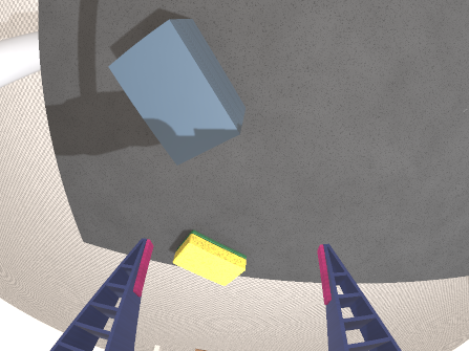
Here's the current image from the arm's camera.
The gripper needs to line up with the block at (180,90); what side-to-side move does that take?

4.5 centimetres left.

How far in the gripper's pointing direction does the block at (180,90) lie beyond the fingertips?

Around 10.5 centimetres.

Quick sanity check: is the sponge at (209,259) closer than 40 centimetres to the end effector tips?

Yes.

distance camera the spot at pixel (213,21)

Around 21.2 centimetres.

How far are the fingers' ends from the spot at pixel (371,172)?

Around 21.9 centimetres.

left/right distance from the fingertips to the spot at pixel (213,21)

2.8 centimetres left.

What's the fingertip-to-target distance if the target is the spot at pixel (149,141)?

Around 19.5 centimetres.

